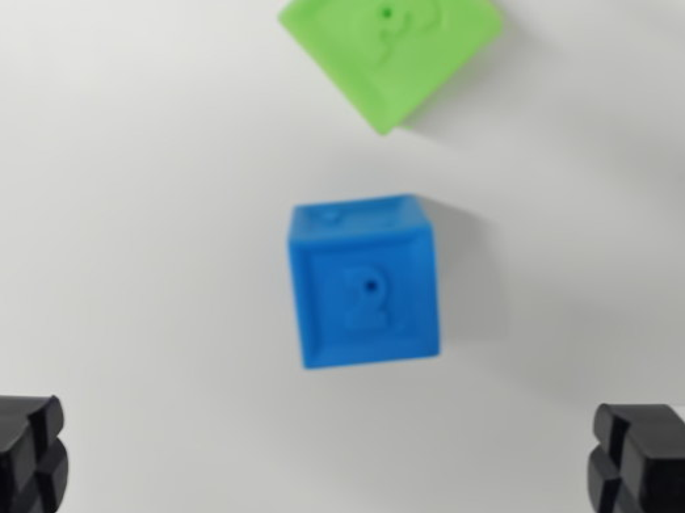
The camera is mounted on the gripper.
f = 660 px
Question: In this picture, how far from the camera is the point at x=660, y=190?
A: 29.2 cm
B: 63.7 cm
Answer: A

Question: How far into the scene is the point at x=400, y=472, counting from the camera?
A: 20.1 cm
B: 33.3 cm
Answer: B

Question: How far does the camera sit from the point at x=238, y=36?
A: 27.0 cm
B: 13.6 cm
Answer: A

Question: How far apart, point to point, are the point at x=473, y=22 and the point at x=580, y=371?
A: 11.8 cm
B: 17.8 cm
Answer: B

